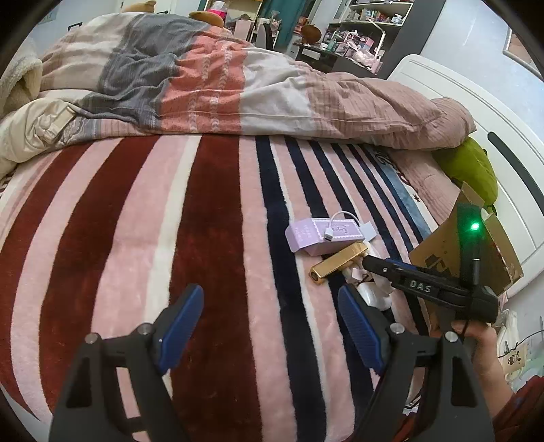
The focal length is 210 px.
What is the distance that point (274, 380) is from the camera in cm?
15.0

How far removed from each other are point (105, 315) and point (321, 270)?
0.23m

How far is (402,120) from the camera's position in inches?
16.75

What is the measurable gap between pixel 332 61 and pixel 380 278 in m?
1.49

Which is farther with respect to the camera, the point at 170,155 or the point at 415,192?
the point at 415,192

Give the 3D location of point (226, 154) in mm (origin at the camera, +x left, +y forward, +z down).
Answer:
(74, 328, -126)

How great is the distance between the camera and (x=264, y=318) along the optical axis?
0.611 feet

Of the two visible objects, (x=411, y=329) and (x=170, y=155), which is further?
(x=170, y=155)

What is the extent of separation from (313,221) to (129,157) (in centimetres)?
29.0

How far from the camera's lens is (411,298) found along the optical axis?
0.26 meters

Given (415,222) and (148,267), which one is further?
(415,222)

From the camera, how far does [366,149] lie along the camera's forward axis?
0.58m

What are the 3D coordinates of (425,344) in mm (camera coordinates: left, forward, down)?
(-64, 59, 47)

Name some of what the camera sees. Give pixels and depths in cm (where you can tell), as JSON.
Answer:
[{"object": "green pillow", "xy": [473, 170]}, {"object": "gold box", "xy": [340, 264], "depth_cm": 23.7}, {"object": "rumpled duvet", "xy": [238, 88], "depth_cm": 33.6}]

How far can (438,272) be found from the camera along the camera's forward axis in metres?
0.20

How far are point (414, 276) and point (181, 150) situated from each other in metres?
0.36

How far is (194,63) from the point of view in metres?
0.28

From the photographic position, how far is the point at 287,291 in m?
0.21
